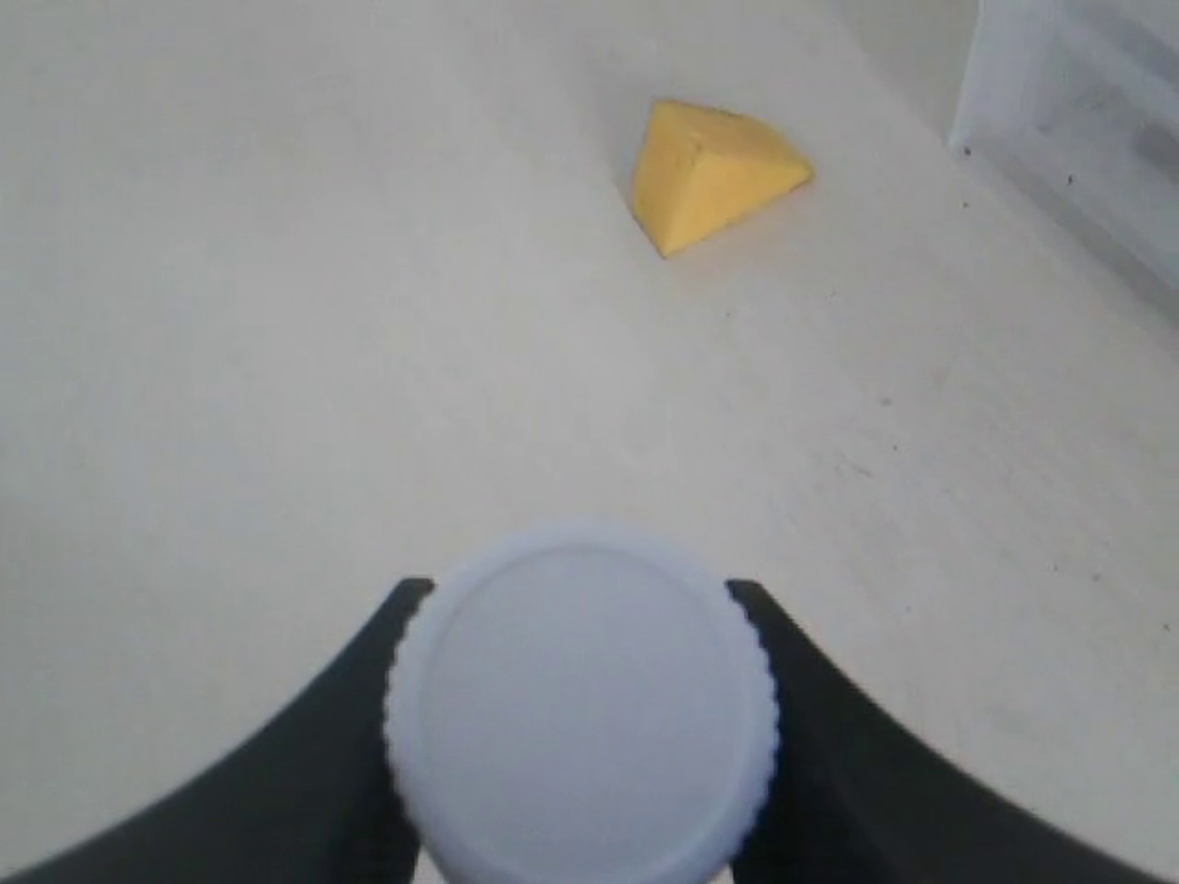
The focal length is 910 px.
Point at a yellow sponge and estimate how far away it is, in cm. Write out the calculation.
Position in the image: (713, 164)
Edges: (632, 198), (763, 123)
Span in the image = √((763 − 632)² + (198 − 123)²) = 151 px
True span ≈ 5.9 cm
Depth = focal length × true span / span in the image = 910 × 5.9 / 151 = 35.6 cm
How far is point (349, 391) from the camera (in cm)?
35.3
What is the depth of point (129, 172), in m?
0.448
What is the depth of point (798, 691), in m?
0.088
